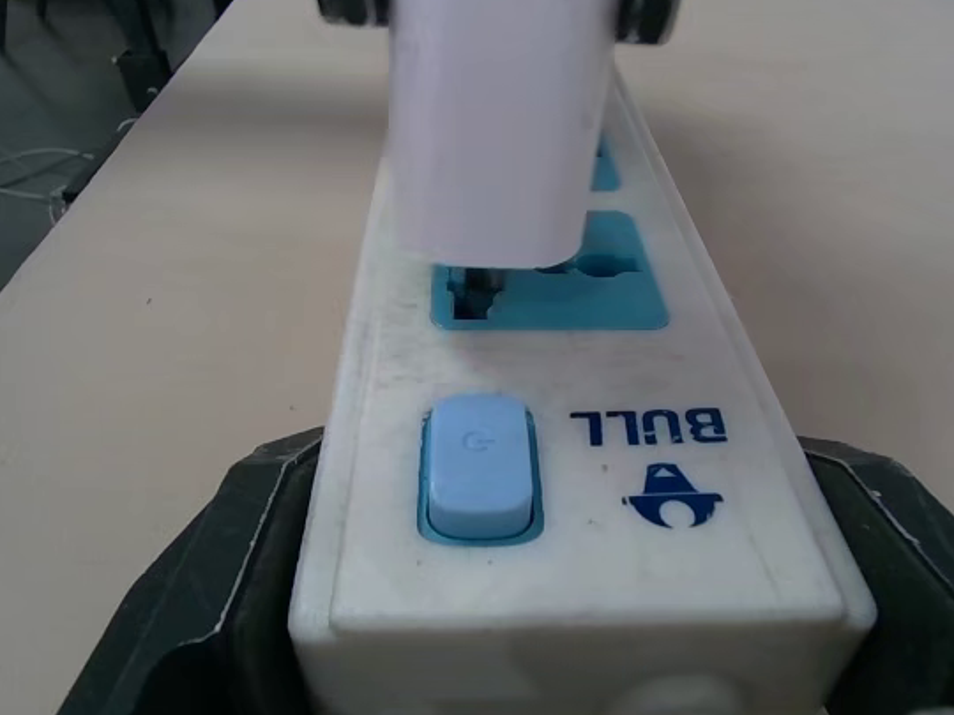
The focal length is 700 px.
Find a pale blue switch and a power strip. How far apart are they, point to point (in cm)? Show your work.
Pale blue switch: at (479, 454), depth ≈ 7.1 cm
Power strip: at (688, 585), depth ≈ 6.4 cm
Gap in the image plane ≈ 2.2 cm
Depth gap = 7.1 − 6.4 = 0.7 cm
Total distance = √(gap in the image plane² + depth gap²) = √(2.2² + 0.7²) = 2.3 cm
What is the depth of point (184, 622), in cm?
5.8
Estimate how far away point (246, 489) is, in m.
0.074
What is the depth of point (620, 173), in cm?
12.4
